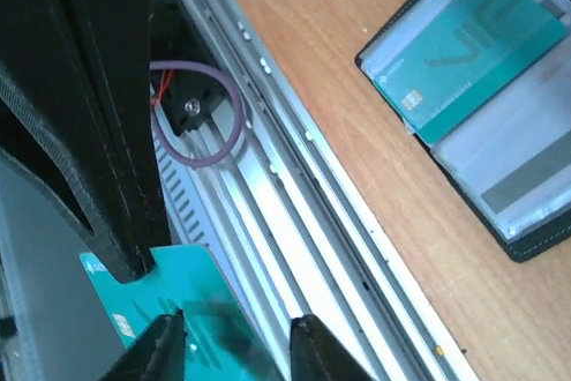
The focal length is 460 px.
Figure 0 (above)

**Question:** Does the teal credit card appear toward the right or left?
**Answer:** right

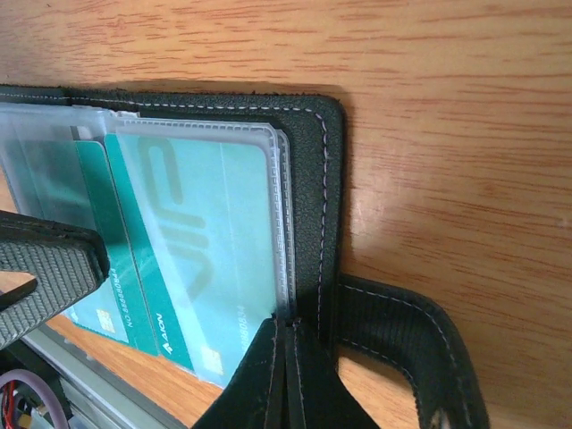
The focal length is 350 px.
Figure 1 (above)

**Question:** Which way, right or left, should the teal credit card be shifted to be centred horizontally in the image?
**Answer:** right

